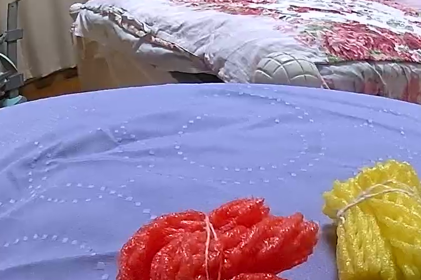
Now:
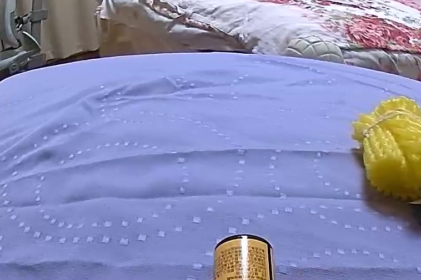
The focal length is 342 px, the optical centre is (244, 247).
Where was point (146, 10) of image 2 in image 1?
[115, 28]
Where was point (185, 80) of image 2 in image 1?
[126, 129]
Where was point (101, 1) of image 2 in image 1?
[75, 17]
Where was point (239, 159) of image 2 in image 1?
hidden
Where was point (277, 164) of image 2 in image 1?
hidden
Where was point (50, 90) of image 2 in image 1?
out of view
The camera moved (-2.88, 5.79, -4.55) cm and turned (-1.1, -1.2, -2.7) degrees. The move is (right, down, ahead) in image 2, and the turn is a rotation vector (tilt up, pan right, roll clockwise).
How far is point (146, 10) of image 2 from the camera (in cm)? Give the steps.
Same point in image 1: (115, 28)
Lens distortion: too large to triangulate
Depth ≈ 84.5 cm
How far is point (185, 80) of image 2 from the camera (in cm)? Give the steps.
Same point in image 1: (126, 129)
Lens distortion: too large to triangulate
Depth ≈ 30.1 cm
